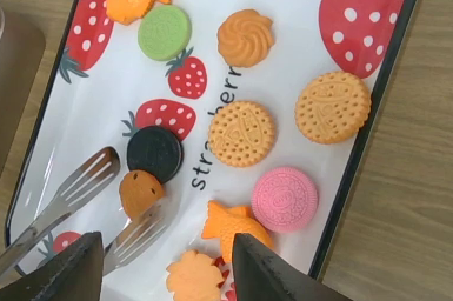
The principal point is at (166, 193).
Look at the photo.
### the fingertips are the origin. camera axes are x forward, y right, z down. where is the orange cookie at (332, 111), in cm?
(13.8, 10.5, -6.8)

